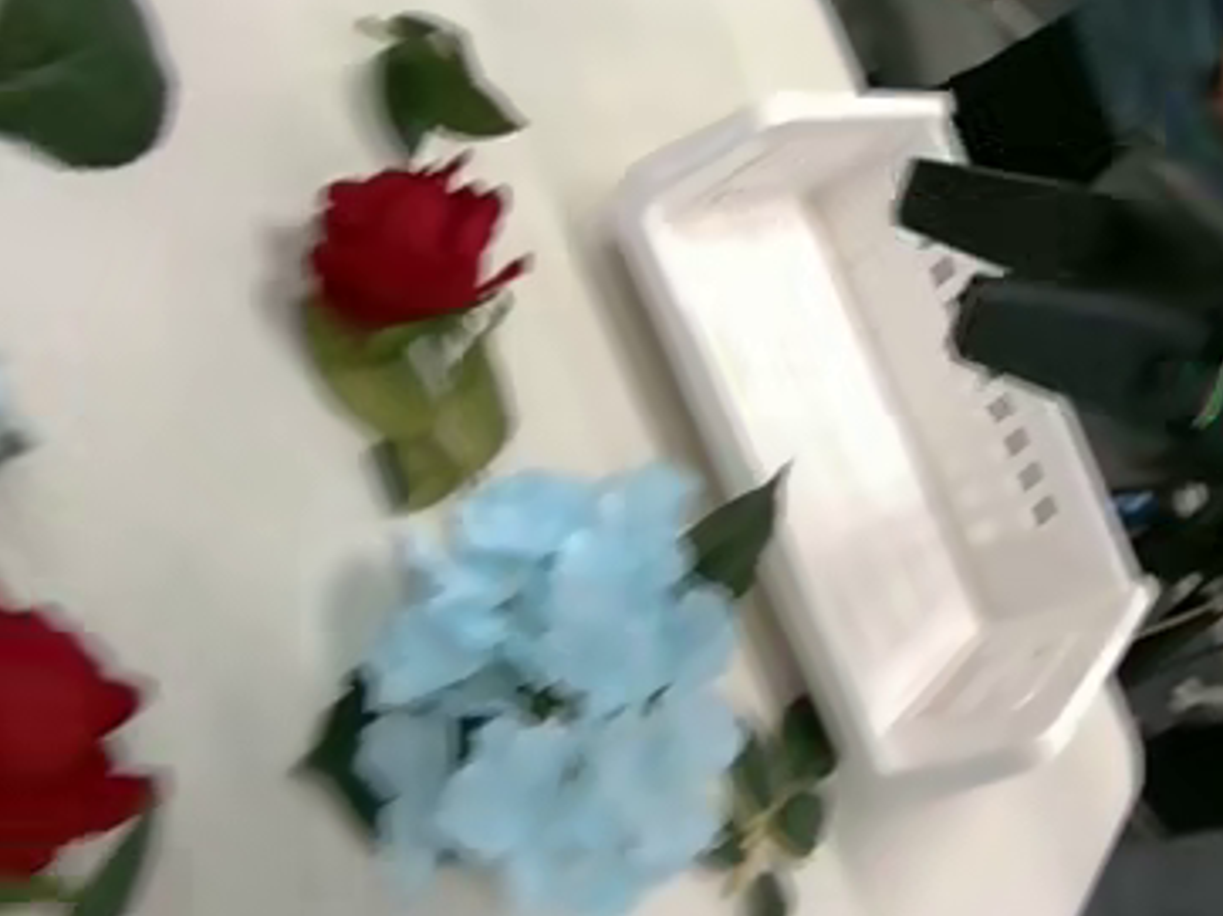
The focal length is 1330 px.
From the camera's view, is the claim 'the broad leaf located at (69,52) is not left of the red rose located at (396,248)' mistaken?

yes

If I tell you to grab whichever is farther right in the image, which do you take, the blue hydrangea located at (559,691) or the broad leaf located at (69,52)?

the blue hydrangea

